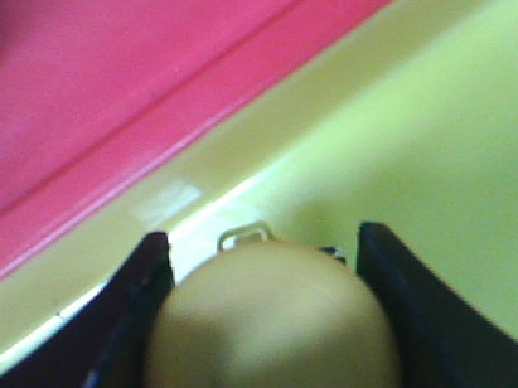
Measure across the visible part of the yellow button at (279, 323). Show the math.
Actual size ≈ 3.5 cm
Endpoints: (155, 323), (388, 323)
Size in the image = 388 − 155 = 233 px
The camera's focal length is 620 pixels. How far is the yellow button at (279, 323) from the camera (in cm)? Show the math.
Distance = focal length × actual size / size in the image = 620 × 3.5 / 233 = 9.3 cm
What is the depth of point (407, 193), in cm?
17.4
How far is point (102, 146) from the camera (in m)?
0.162
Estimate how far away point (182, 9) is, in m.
0.198
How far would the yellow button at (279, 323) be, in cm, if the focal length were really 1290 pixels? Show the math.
Distance = focal length × actual size / size in the image = 1290 × 3.5 / 233 = 19.4 cm
